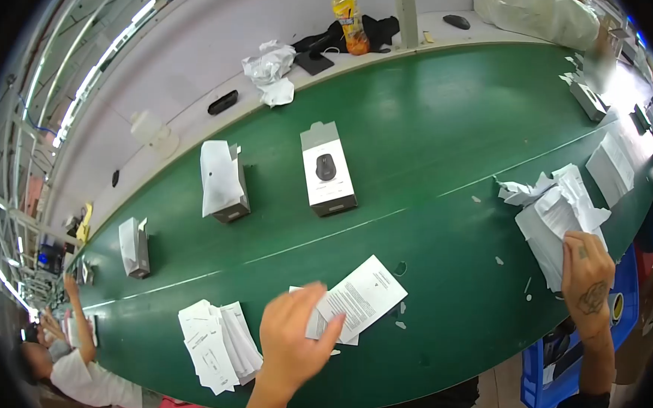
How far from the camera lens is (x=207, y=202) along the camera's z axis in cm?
39.5

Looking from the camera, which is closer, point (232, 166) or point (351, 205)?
point (351, 205)

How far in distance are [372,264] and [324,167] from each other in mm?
172

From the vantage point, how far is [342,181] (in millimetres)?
356

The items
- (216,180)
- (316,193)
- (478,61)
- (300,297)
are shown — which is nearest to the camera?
(300,297)

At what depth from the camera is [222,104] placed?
61.8 centimetres

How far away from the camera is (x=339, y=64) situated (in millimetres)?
540

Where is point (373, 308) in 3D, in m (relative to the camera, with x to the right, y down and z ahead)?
(0.067, 0.150, 0.301)

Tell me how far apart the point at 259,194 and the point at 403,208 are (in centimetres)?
28.5

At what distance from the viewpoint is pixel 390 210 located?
359mm

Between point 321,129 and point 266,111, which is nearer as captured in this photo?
point 321,129

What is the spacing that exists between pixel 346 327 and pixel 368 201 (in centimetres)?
20.5

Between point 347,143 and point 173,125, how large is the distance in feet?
2.320

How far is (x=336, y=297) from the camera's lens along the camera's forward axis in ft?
1.067

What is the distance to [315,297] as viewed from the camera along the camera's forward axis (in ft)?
0.832

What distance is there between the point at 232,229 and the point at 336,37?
63.2cm

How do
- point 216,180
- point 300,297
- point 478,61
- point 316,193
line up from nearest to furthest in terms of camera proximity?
1. point 300,297
2. point 316,193
3. point 216,180
4. point 478,61

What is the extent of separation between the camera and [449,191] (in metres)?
0.343

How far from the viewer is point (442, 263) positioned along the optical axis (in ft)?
0.974

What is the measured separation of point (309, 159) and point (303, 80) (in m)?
0.296

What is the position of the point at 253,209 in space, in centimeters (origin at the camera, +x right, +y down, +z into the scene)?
(-14.9, 1.0, 45.4)

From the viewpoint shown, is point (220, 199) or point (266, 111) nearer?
point (220, 199)

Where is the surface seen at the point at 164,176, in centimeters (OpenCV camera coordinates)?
(-51.1, -9.4, 59.0)
